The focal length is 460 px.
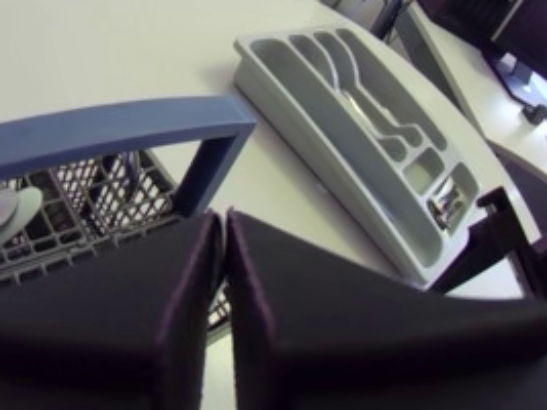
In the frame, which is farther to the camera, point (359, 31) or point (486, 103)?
point (486, 103)

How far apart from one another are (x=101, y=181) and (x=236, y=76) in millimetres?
345

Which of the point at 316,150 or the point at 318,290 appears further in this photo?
the point at 316,150

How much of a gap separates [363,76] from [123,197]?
564 millimetres

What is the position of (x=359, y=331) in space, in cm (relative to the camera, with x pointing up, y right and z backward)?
(-1.3, 0.9, -4.7)

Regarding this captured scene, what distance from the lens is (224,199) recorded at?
0.45 meters

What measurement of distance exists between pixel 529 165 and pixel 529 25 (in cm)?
38.5

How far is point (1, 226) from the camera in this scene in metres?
0.17

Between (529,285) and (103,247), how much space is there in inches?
11.80

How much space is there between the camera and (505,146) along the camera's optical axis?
3.117 feet

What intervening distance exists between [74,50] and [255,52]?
0.728 feet

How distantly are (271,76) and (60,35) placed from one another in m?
0.25

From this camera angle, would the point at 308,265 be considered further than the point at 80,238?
No

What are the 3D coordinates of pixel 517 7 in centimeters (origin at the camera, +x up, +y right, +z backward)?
(46.7, 64.4, -99.9)

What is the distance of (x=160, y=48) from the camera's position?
53.5 cm

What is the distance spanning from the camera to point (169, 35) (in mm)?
556

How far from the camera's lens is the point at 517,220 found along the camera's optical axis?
0.32 meters

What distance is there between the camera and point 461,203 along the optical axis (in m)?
0.67

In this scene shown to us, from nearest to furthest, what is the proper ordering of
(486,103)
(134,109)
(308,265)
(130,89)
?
1. (308,265)
2. (134,109)
3. (130,89)
4. (486,103)

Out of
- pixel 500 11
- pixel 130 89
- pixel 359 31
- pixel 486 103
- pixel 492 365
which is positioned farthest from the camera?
pixel 500 11

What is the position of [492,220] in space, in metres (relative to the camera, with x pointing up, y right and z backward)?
(-0.018, 0.163, -0.321)

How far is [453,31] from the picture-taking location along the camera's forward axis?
4.130ft

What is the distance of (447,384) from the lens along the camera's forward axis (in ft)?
0.15
